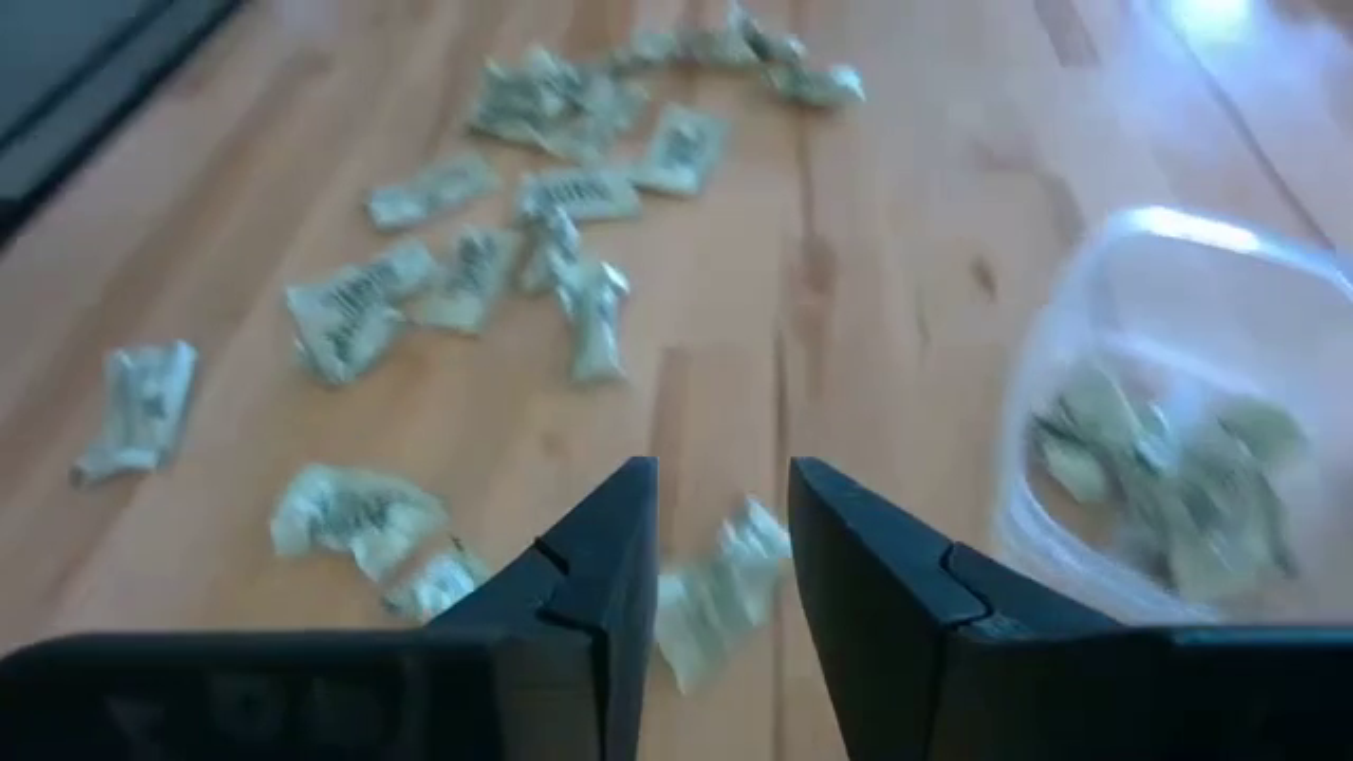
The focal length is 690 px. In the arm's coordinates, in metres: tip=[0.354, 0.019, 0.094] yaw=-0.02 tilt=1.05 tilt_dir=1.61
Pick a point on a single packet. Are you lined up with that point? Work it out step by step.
Single packet: pixel (721, 590)
Where the gripper would land, going straight down: (746, 684)
Error right in the image ≈ -0.005 m
Error up in the image ≈ 0.024 m
Image right, in the arm's axes = (cos(yaw), sin(yaw)) = (cos(-0.02), sin(-0.02)) = (1.000, -0.020)
Image up, in the arm's axes = (-sin(yaw), cos(yaw)) = (0.020, 1.000)
Move = error right × image right + error up × image up = -0.005 × (1.000, -0.020) + 0.024 × (0.020, 1.000) = (-0.005, 0.024) m
New position = tip + move = (0.354, 0.019) + (-0.005, 0.024) = (0.349, 0.043) m
Distance to move = √((-0.005)² + 0.024²) = 0.025 m
Lined up (within 0.02 m)? 0.025 ≥ 0.02, so no
